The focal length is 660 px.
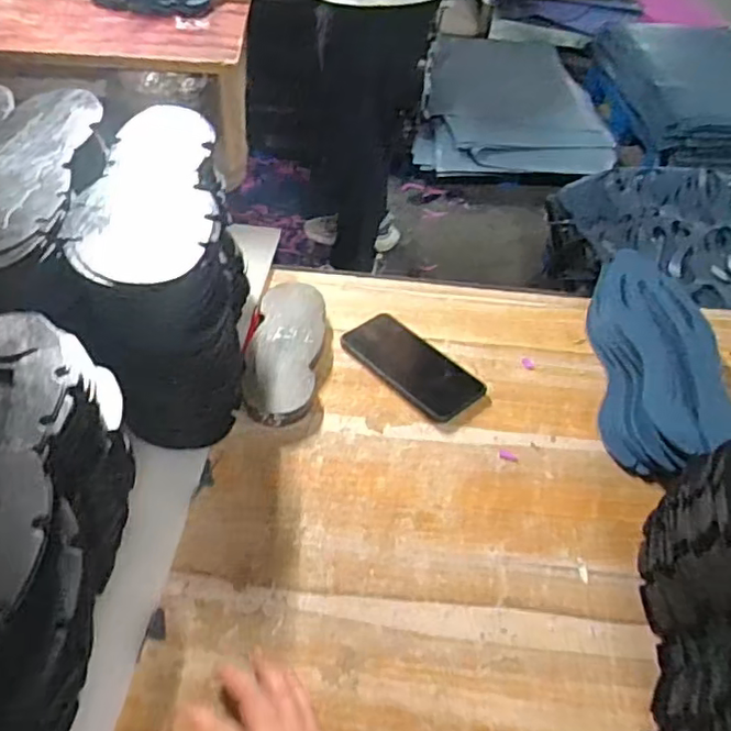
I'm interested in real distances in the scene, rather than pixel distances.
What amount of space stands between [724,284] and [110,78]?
136.0 centimetres

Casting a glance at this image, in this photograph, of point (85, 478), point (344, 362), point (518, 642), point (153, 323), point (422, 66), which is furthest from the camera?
point (422, 66)

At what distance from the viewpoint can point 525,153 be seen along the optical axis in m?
2.12

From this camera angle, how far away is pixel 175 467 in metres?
0.61

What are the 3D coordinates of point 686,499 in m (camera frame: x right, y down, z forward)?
(0.246, 0.103, 0.515)

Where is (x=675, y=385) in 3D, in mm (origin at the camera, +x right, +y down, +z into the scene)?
(311, 20, 676)

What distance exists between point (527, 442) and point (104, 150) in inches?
19.46

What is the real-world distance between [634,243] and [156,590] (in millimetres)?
1441

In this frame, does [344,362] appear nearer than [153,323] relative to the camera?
No

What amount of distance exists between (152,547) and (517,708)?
1.026 feet

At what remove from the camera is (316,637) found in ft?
1.68

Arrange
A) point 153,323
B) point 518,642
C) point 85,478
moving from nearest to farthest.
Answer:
point 85,478 < point 518,642 < point 153,323

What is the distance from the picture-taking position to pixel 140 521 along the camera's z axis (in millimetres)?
563

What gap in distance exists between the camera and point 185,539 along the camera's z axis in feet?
1.83

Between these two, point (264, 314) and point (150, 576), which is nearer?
point (150, 576)

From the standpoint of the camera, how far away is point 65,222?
0.54m

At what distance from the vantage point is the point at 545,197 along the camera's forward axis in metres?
2.04

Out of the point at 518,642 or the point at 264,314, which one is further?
the point at 264,314

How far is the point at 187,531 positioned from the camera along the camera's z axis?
56.5 centimetres

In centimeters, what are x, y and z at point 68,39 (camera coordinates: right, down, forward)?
(-35.7, -39.2, 79.4)

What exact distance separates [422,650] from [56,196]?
1.583 ft

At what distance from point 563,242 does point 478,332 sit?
3.946 ft

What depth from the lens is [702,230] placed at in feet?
5.53
